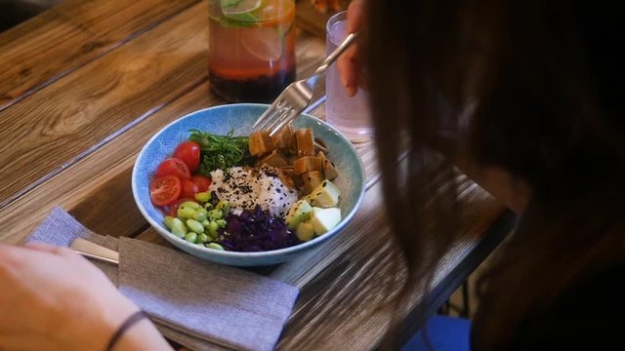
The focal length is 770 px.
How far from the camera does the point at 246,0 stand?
3.30ft

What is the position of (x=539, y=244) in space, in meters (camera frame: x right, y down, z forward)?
(0.21, 0.06, 0.69)

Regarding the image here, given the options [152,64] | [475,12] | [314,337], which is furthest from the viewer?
[152,64]

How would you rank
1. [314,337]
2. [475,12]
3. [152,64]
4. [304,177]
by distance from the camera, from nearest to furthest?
[475,12] → [314,337] → [304,177] → [152,64]

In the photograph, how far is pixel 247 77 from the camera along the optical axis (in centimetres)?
106

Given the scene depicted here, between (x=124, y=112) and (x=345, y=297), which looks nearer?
(x=345, y=297)

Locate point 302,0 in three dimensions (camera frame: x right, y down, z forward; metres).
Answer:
(-0.02, -0.28, 1.24)

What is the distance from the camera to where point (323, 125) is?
0.98 metres

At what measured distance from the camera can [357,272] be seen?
849 millimetres

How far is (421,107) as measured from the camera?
2.29 ft

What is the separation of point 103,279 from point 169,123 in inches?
12.3

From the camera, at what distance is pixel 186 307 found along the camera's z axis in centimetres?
79

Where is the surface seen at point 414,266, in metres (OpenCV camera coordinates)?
(0.11, 0.09, 0.80)

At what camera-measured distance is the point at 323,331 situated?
0.78 m

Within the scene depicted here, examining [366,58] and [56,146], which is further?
[56,146]

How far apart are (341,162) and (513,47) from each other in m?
0.36

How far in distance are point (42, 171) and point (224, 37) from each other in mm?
294

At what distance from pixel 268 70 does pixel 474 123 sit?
1.31 feet

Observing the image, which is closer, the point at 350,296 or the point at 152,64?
the point at 350,296

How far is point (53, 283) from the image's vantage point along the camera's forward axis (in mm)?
755

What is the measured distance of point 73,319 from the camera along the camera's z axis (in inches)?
28.9

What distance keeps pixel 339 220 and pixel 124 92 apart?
416 millimetres

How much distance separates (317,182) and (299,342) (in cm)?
21
